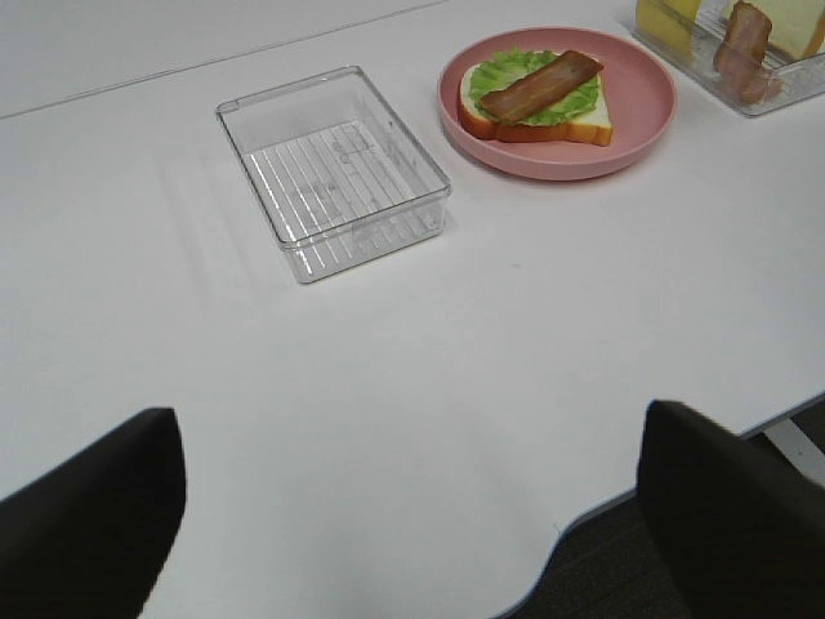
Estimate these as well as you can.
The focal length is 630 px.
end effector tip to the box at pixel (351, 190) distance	436 mm
